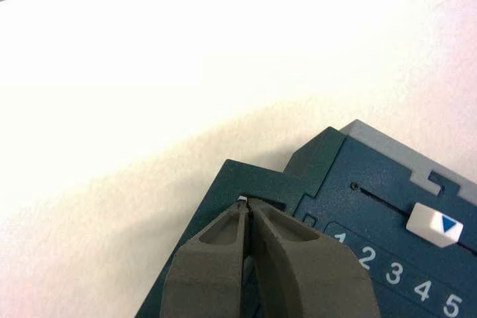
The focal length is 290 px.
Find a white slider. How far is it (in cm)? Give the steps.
Location: (433, 224)
Opposite edges: (427, 240), (441, 213)
Span in pixels = sqrt((441 - 427)^2 + (240 - 213)^2) = 30 px
Real span ≈ 1.4 cm
Distance from the camera = focal length * real span / span in pixels = 290 * 1.4 / 30 = 13.5 cm
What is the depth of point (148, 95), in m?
0.232
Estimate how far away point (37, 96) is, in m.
0.229
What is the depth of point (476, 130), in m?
0.237
